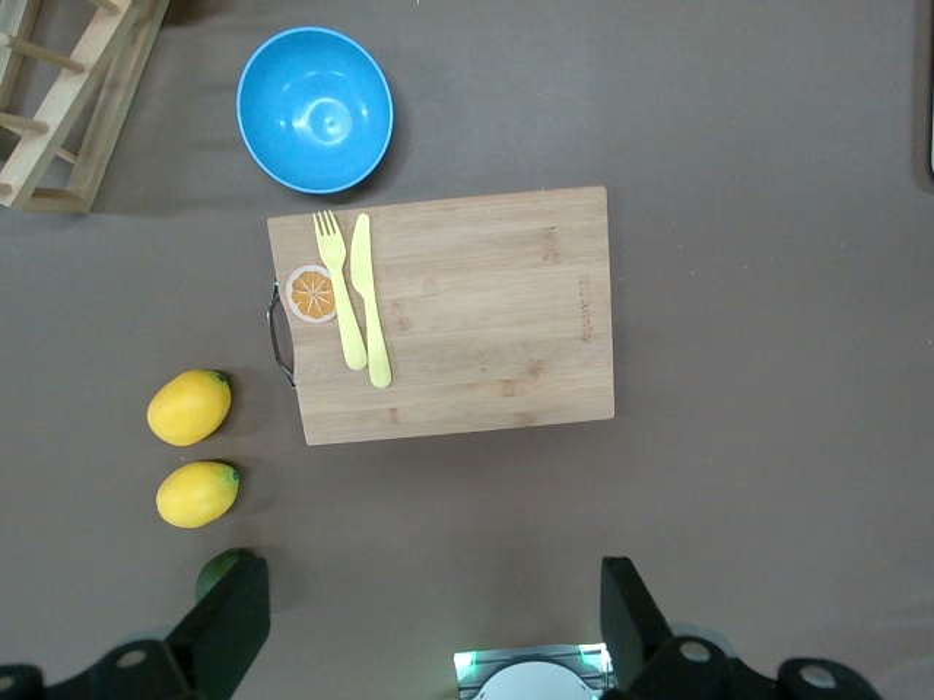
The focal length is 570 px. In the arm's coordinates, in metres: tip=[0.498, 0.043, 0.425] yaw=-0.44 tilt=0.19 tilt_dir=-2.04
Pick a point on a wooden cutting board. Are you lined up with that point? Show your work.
Wooden cutting board: at (482, 312)
Where the gripper would land: (462, 305)
Gap right in the picture ≈ 0.019 m
Gap up in the picture ≈ -0.008 m
Picture right, in the arm's axes = (cos(yaw), sin(yaw)) = (cos(-0.44), sin(-0.44)) = (0.905, -0.426)
Picture up, in the arm's axes = (-sin(yaw), cos(yaw)) = (0.426, 0.905)
Move = gap right · picture right + gap up · picture up = 0.019 · (0.905, -0.426) + (-0.008) · (0.426, 0.905) = (0.014, -0.015) m
Goal = tip + move = (0.498, 0.043) + (0.014, -0.015) = (0.512, 0.028) m
Distance to move = √(0.014² + (-0.015)²) = 0.021 m
Lined up (within 0.02 m)? 0.021 ≥ 0.02, so no
